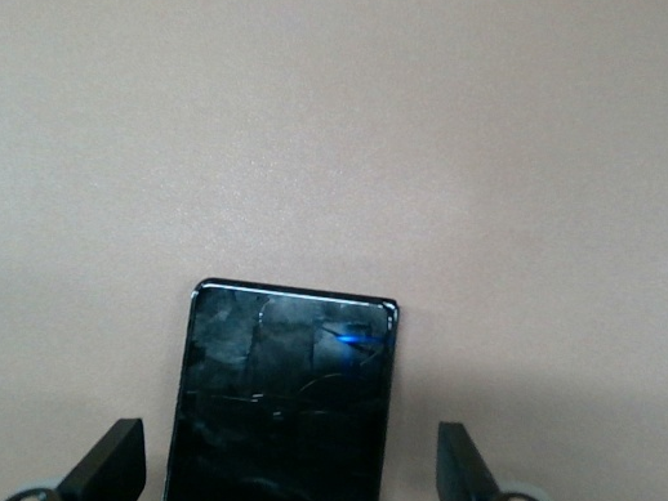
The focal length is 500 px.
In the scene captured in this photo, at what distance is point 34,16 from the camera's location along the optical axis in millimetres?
198

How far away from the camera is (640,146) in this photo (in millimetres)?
183

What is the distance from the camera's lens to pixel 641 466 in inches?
6.76

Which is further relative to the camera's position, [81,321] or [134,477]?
[81,321]

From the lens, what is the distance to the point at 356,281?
0.182 m

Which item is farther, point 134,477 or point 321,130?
point 321,130

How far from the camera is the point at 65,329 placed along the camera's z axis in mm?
184

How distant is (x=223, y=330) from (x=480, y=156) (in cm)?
11.2

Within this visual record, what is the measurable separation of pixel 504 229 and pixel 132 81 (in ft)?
0.502

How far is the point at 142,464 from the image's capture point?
149 millimetres

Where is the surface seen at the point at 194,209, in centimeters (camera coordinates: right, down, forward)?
(-5.3, -1.6, 18.7)

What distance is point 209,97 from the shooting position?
0.191 m

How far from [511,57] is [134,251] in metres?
0.160

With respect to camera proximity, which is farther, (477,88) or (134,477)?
(477,88)

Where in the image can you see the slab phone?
(280, 380)

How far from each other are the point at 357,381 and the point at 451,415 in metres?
0.038

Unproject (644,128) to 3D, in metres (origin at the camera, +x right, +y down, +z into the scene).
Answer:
(0.114, -0.045, 0.184)

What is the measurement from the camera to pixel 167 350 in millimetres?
182
